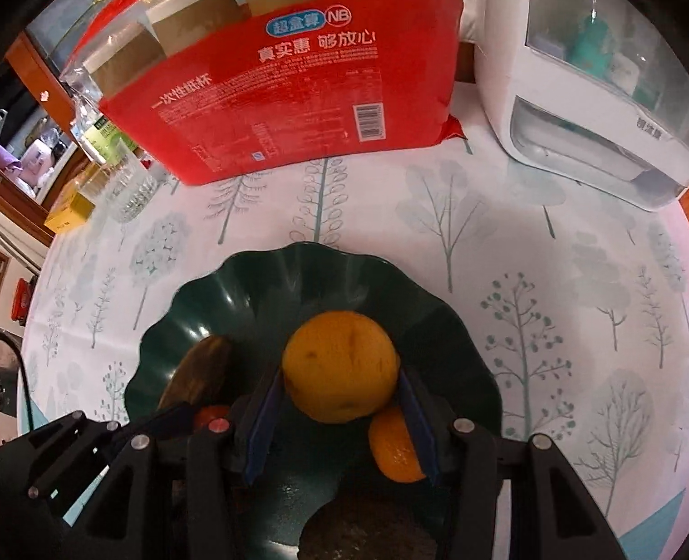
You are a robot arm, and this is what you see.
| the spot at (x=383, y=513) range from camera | 3 in |
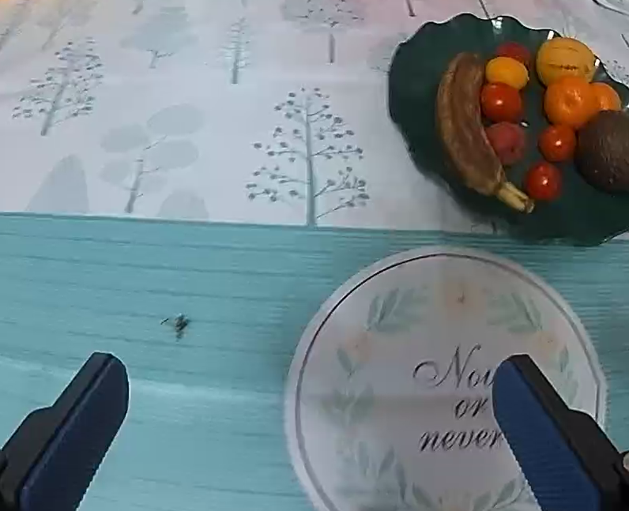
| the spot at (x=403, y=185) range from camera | 13 in |
